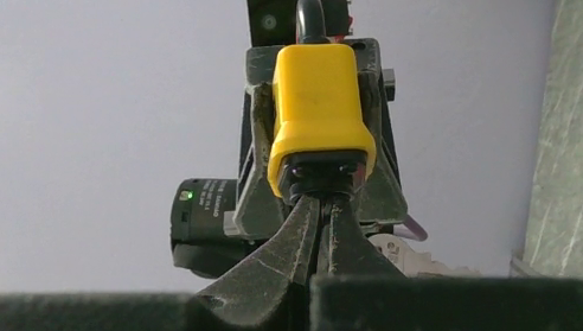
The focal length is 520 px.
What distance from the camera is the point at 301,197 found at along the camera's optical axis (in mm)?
139

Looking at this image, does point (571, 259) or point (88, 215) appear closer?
point (571, 259)

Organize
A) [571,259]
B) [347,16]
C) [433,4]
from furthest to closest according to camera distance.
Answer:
1. [433,4]
2. [571,259]
3. [347,16]

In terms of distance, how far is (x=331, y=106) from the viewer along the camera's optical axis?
137 millimetres

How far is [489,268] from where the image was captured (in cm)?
76.5

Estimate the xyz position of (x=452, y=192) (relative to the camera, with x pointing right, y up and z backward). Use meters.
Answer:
(0.242, -0.041, -0.755)

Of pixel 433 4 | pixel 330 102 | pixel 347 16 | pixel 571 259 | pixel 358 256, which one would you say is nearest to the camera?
pixel 358 256

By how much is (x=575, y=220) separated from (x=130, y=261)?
2.023 ft

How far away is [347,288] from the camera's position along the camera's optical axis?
3.4 centimetres

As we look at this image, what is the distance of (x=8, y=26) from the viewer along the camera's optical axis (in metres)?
0.77

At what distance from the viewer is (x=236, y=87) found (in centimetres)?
75.7

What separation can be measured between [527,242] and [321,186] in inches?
26.85

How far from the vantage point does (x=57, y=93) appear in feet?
2.55

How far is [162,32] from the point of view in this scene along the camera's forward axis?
756mm

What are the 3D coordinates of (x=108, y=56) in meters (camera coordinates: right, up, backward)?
(-0.261, 0.158, -0.766)

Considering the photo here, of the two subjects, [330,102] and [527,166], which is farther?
[527,166]

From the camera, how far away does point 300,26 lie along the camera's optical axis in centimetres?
15.6

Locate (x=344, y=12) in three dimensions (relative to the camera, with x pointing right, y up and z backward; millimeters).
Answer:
(31, 90, -296)

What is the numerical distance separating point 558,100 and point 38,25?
0.74 m

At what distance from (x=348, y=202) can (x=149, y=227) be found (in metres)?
0.69

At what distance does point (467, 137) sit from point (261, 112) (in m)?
0.64

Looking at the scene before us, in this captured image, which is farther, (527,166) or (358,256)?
(527,166)

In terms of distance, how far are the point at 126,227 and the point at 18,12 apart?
0.34 m
